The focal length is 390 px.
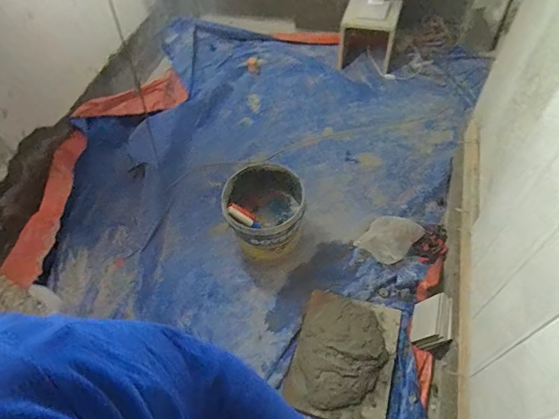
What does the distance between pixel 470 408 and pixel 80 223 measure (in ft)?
5.464

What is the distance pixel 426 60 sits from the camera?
95.94 inches

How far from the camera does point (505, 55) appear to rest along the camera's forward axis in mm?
1345

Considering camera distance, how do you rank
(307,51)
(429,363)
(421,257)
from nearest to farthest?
(429,363), (421,257), (307,51)

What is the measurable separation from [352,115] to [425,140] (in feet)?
1.363

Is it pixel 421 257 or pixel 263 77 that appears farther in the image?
pixel 263 77

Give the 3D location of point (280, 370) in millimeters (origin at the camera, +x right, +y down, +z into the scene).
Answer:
(2, 571, 1385)

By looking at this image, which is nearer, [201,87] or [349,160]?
[349,160]

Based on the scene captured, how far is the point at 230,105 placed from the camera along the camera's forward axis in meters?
2.284

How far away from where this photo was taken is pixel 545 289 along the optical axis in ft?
2.325

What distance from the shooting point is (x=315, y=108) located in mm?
2262

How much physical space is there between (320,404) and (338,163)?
1.136 meters

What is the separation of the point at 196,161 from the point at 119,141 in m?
0.403

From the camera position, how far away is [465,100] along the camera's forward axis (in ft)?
7.144

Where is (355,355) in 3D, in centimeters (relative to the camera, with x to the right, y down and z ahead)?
(26.2, 50.4, 135.9)

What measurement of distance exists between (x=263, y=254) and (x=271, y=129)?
78.2cm

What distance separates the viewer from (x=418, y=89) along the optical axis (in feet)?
7.637

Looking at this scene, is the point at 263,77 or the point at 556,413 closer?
the point at 556,413

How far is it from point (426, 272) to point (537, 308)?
0.815 meters

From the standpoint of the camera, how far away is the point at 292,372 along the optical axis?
4.483ft

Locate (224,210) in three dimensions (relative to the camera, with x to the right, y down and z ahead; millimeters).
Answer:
(-202, 5, 1412)

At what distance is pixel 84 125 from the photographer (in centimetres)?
190.1

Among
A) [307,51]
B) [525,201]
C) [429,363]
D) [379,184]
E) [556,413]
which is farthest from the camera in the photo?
[307,51]
